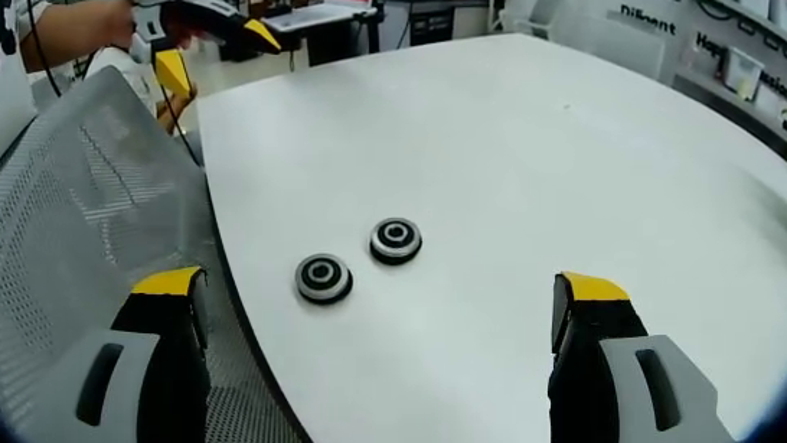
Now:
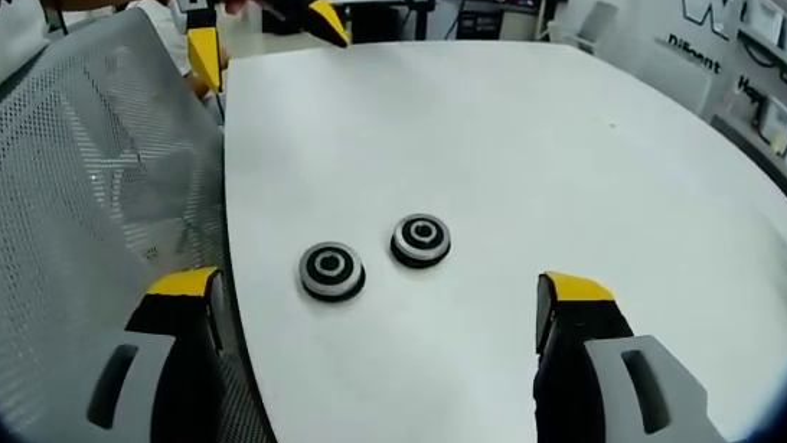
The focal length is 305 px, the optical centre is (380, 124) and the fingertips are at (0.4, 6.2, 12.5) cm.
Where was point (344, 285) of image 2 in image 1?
[335, 289]
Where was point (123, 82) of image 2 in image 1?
[108, 136]
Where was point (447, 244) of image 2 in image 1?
[418, 241]
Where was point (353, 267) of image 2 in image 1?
[341, 272]
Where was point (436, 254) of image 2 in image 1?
[409, 251]
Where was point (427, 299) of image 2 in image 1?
[409, 293]
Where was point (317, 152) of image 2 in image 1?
[292, 174]
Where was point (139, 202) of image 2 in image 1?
[142, 244]
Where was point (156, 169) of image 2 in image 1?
[150, 211]
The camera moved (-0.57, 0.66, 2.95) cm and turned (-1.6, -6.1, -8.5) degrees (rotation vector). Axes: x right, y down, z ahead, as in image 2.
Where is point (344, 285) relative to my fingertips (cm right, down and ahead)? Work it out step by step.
Match in image 1: (335, 289)
Lens distortion: too large to triangulate
Depth by eye ~ 17.2 cm
Right of the camera ~ -2.3 cm
Down from the camera ~ 10.1 cm
Offset = (right, down, depth) - fingertips = (-2.3, 10.1, 17.2) - (0.4, 6.2, 12.5) = (-2.7, 3.9, 4.7) cm
If I closed now, would that point be between the fingertips? no
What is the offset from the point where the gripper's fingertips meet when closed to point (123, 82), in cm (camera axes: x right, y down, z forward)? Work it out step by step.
Match in image 1: (108, 136)
Lens distortion: too large to triangulate
Depth by eye ~ 19.1 cm
Right of the camera ~ -22.2 cm
Down from the camera ~ -3.6 cm
Offset = (right, down, depth) - fingertips = (-22.2, -3.6, 19.1) - (0.4, 6.2, 12.5) = (-22.6, -9.8, 6.6) cm
If I closed now, would that point be between the fingertips? no
